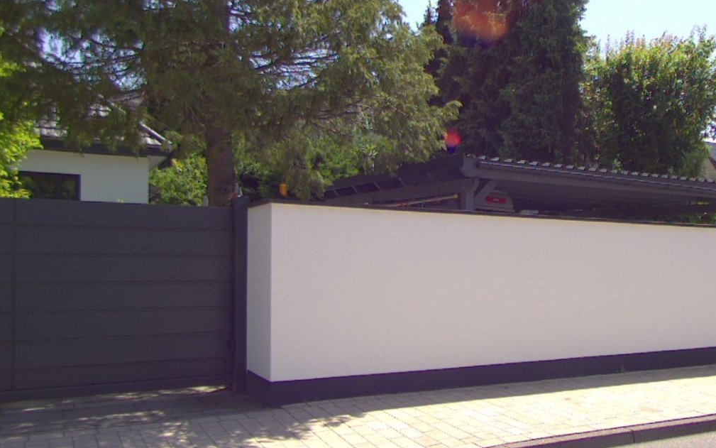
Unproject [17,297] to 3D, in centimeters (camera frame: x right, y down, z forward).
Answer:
(-301, 64, 653)

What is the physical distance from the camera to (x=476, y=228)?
7641mm

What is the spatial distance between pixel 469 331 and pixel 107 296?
12.0 feet

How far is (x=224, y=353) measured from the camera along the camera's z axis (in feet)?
23.8

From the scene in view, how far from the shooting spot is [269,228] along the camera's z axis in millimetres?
6630

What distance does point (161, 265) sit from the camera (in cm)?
707

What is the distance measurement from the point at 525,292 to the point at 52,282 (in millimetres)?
4890

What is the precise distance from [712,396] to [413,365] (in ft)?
10.4

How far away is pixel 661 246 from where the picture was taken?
8898 mm

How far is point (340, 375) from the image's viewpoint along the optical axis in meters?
6.90

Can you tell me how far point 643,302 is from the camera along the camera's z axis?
8.73 m

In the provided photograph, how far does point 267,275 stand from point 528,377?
3.25 metres

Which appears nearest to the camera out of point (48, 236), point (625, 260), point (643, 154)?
point (48, 236)

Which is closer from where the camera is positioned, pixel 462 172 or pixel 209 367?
pixel 209 367

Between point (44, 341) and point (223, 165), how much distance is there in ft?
10.5

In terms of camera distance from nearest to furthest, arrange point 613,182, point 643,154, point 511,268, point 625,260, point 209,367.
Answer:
point 209,367
point 511,268
point 625,260
point 613,182
point 643,154

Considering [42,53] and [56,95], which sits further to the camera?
[56,95]

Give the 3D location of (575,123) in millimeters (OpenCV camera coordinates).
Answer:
(6263, -2794, 19738)

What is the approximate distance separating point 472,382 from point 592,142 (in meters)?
12.2

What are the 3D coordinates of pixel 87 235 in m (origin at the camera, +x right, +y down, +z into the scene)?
(-2.50, 0.11, 6.80)

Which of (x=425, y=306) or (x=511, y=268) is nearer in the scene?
(x=425, y=306)

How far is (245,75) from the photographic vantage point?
6958 millimetres

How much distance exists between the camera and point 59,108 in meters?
7.44
